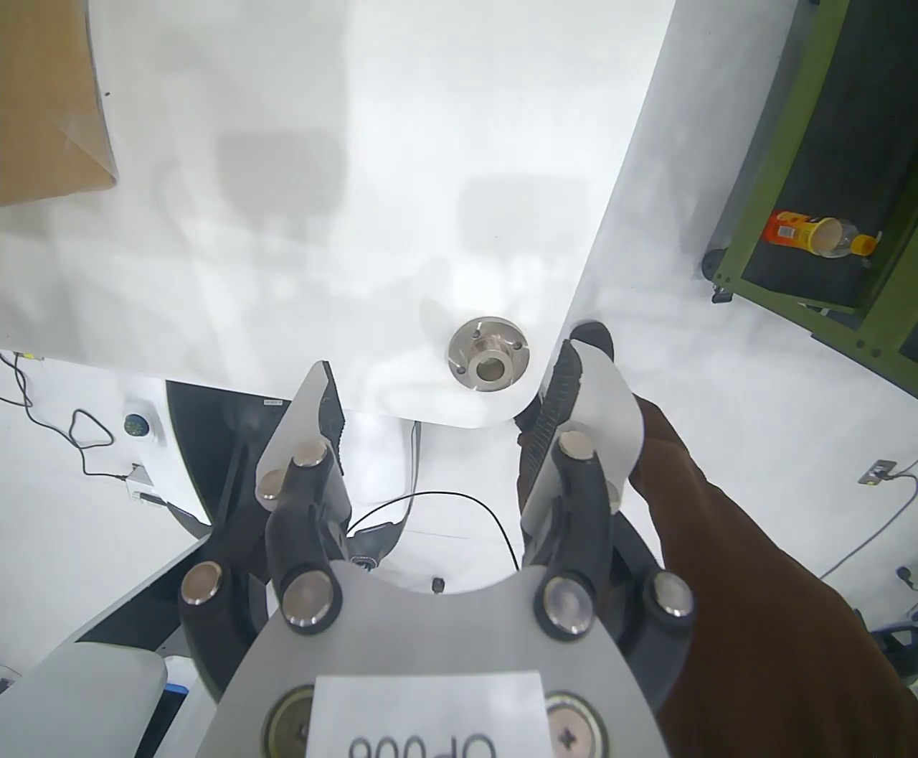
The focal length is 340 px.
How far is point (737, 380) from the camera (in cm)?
96.1
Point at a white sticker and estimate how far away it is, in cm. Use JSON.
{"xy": [431, 710], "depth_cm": 4.3}
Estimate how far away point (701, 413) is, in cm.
101.6
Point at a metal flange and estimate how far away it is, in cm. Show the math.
Position in the image: (489, 354)
Edges: (447, 354), (529, 354)
Apparent size = 529 − 447 = 82 px
True size ≈ 5.7 cm
Distance from the camera = focal length × true size ÷ apparent size = 340 × 5.7 ÷ 82 = 23.6 cm
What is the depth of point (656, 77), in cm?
65.2
